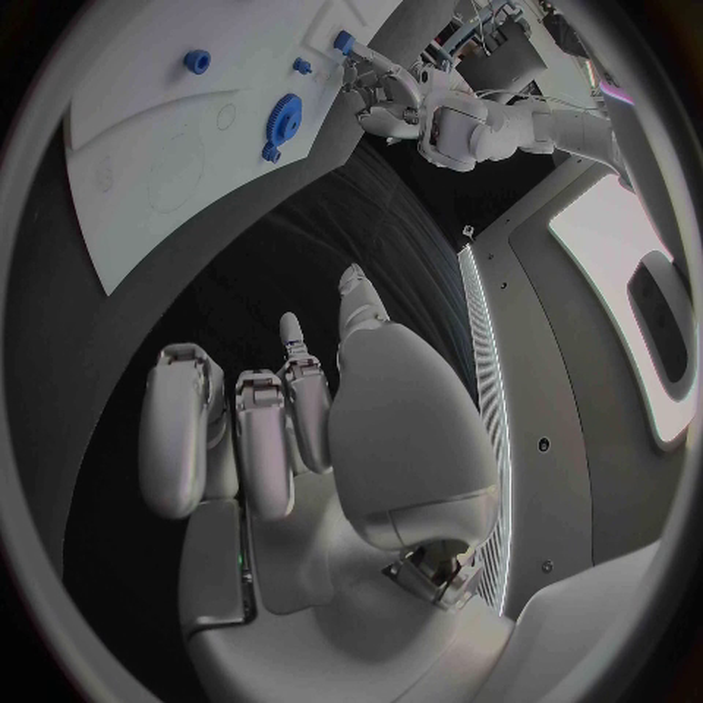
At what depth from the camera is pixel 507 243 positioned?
183.4cm

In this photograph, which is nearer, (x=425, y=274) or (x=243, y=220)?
(x=243, y=220)

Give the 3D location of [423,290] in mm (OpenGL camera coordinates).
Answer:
(563, 348, -1335)

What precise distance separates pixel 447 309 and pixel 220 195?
67.20 inches

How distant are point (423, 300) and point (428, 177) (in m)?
1.639

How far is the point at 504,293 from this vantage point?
1.702 meters

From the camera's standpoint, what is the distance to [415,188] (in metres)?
2.058

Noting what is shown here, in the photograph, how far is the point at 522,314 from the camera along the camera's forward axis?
1453mm

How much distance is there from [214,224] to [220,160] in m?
0.097

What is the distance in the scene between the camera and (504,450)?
3.874ft

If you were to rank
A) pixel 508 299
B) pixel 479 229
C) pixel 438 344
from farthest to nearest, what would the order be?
pixel 479 229 > pixel 508 299 > pixel 438 344

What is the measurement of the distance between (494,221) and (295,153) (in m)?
3.121

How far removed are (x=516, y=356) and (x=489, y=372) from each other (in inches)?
11.08

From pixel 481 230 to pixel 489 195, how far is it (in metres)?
0.453

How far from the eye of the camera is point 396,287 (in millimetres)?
1081

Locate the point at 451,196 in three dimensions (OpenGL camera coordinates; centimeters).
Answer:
(137.3, 160.1, -204.7)

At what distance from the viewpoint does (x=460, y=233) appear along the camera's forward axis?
7.789 feet

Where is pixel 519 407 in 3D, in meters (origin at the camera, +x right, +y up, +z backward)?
(1.418, -0.374, -1.220)

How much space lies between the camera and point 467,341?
172.4 centimetres

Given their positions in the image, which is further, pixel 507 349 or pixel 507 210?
pixel 507 210

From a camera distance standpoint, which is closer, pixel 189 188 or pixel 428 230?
pixel 189 188

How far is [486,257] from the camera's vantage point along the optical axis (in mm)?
2070

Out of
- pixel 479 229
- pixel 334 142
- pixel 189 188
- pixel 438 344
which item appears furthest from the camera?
pixel 479 229
